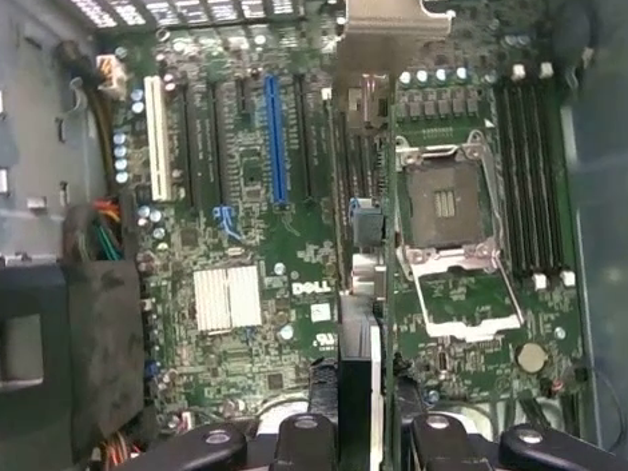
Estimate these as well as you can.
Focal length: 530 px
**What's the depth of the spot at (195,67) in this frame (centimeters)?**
about 37.8 cm

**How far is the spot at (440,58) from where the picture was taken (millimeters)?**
about 375 mm

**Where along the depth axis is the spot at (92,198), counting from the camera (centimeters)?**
about 35.4 cm

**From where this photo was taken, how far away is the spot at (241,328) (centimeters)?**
about 37.2 cm

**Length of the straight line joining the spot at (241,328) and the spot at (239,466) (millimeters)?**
about 281 mm

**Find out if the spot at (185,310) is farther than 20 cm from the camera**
yes

